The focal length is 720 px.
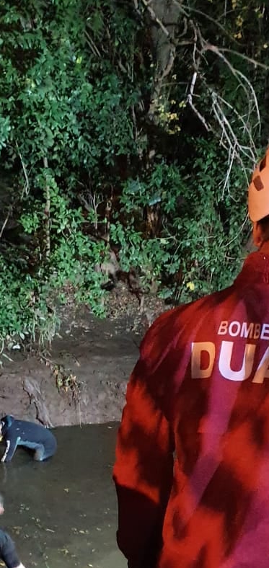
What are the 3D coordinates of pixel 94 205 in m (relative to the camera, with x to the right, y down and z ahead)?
(-0.60, -1.15, 11.23)

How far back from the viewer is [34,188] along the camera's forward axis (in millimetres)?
10671

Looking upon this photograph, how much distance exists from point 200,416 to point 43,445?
22.5ft

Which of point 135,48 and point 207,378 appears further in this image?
point 135,48

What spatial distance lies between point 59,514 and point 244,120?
6.32 metres

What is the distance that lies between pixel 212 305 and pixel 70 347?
8860 millimetres

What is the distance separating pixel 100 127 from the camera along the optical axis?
10.5 meters

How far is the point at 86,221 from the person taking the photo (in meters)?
10.8

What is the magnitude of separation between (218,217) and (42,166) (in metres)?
2.84

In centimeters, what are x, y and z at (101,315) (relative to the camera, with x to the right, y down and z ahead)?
(-51, 49, 1112)

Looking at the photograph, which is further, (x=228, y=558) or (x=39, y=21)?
(x=39, y=21)

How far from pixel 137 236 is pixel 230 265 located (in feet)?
5.52

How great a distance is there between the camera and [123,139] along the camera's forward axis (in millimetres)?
10816

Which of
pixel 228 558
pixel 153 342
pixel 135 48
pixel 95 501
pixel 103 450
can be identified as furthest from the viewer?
pixel 135 48

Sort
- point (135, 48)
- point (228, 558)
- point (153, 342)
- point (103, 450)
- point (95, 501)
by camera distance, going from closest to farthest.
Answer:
point (228, 558) → point (153, 342) → point (95, 501) → point (103, 450) → point (135, 48)

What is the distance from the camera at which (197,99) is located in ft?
36.9

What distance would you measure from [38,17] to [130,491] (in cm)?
782

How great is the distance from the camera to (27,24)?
29.1ft

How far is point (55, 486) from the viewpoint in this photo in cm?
786

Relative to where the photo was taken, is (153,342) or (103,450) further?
(103,450)

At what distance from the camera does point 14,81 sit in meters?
8.90

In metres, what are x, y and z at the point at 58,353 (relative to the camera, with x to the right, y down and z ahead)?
(-1.11, 1.01, 10.39)

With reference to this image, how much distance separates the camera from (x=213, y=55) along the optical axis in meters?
11.2
